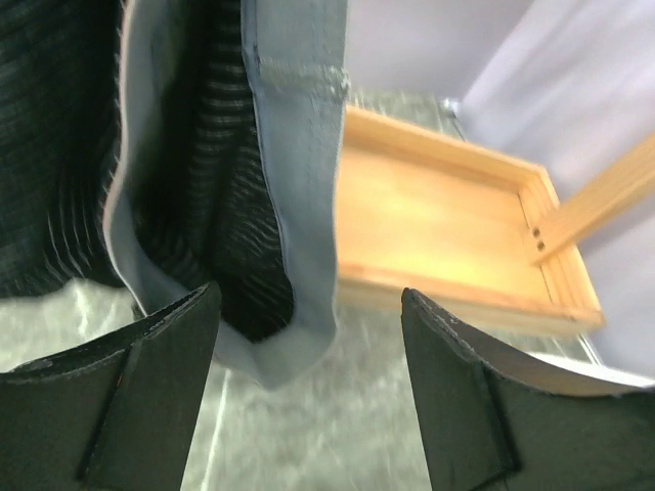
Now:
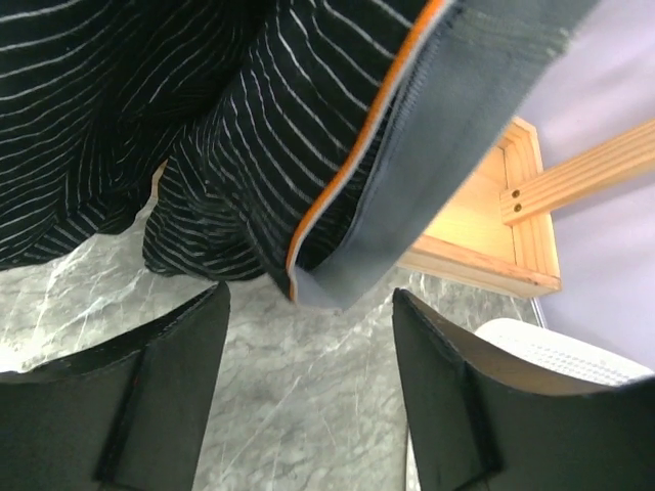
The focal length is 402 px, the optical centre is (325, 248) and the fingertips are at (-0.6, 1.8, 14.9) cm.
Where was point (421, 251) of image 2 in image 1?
[434, 295]
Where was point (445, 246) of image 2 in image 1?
[461, 288]
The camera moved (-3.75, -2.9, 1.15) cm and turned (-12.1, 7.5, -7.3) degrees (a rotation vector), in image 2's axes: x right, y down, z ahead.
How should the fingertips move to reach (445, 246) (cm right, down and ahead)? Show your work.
In image 1: (461, 288)
Lens distortion: small
Corrected for the turn = (461, 288) rotated by (12.1, -7.5, 7.3) degrees = (404, 216)
Parallax in x = 404 − 445 = -41 px
Pixels from centre = 404 − 325 = 79 px
Depth = (focal length × move right − pixels from centre × move ahead) / parallax = (402 × (-3.75) − 79 × 1.15) / (-41) = (-1507.5 − 90.85) / (-41) = -1598.35 / (-41) = 39.0 cm
Right of the camera = (x − centre x) × depth / focal length = (445 − 325) × 39.0 / 402 = 11.6 cm
Down from the camera = (y − centre y) × depth / focal length = (246 − 248) × 39.0 / 402 = -0.2 cm
From the fingertips = (right, down, depth) − fingertips = (11.6, -0.2, 39.0) − (-0.6, 1.8, 14.9) = (12.2, -2.0, 24.1) cm
Between the fingers? no
